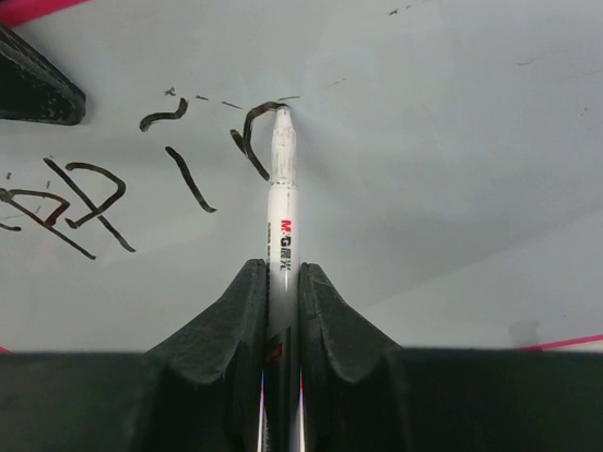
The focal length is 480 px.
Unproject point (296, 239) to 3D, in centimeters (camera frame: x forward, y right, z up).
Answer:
(14.1, -0.2, -0.4)

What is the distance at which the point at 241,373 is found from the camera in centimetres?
6.9

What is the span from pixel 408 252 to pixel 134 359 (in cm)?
20.3

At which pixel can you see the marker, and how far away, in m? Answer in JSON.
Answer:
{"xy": [280, 207], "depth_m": 0.143}

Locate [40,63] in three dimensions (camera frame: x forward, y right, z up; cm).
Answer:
(13.2, -7.5, 4.7)

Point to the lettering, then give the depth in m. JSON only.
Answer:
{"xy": [94, 210], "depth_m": 0.191}

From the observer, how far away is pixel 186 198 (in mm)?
188

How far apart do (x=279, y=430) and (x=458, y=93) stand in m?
0.117

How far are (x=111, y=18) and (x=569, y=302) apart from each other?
27.4 centimetres

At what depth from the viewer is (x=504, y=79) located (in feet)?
0.498

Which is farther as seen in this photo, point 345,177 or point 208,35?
point 345,177

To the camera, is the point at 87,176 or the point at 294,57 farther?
the point at 87,176

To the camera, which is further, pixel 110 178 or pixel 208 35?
pixel 110 178

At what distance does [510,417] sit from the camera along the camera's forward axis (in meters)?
0.031

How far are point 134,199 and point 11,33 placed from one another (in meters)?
0.077

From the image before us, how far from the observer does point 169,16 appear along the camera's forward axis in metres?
0.130

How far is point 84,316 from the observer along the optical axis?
25.6 centimetres

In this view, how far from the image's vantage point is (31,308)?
0.247 metres

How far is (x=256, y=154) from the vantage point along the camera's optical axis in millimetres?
172
